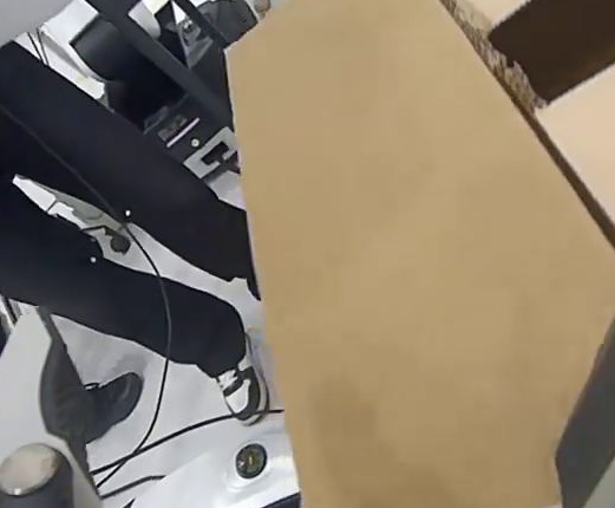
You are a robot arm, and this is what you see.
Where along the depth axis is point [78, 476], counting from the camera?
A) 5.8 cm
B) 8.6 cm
B)
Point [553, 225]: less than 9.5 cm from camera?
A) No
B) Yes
A)
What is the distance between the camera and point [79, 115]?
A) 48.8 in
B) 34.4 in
B)
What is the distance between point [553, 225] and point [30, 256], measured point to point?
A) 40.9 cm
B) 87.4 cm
B)
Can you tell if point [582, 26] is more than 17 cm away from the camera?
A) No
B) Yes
B)
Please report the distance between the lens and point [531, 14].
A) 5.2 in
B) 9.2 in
B)
